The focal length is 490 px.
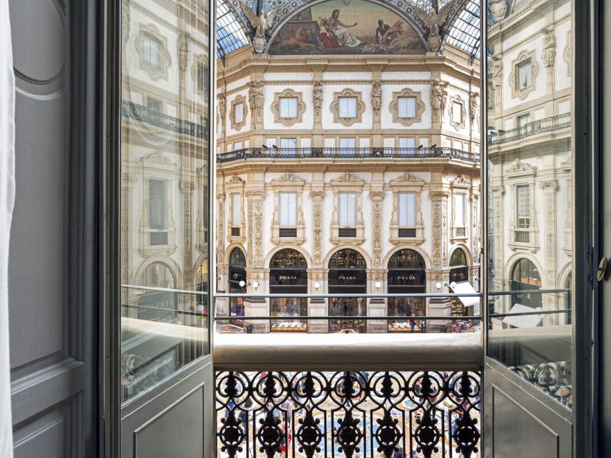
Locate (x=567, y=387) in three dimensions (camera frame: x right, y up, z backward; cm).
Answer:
(70, -43, -127)

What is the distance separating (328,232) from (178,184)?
14.2 meters

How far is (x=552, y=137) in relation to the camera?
135 centimetres

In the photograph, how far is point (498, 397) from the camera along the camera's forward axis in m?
1.70

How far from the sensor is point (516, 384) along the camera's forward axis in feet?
5.08

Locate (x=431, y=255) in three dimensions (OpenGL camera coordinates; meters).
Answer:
(4.02, -0.83, -15.32)

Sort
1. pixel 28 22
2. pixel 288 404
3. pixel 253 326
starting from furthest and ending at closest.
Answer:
1. pixel 253 326
2. pixel 288 404
3. pixel 28 22

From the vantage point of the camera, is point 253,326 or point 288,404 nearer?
point 288,404

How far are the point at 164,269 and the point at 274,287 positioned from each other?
14727 millimetres

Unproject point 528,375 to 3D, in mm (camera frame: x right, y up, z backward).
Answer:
(696, -456, -1483)

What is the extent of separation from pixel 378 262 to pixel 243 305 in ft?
15.2

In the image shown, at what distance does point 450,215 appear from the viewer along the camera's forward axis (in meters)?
15.8

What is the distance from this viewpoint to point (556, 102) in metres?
1.33

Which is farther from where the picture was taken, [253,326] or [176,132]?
[253,326]

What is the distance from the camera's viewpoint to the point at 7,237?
0.81 meters

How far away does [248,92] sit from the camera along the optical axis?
16.2 meters

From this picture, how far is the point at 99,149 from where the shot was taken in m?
1.24

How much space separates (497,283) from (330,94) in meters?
14.8

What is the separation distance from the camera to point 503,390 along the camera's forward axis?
165 centimetres

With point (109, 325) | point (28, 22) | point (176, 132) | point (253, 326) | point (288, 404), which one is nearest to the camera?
point (28, 22)

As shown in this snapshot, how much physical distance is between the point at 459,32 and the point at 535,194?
50.8 feet

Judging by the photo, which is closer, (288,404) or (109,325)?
(109,325)

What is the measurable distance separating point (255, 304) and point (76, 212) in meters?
14.5
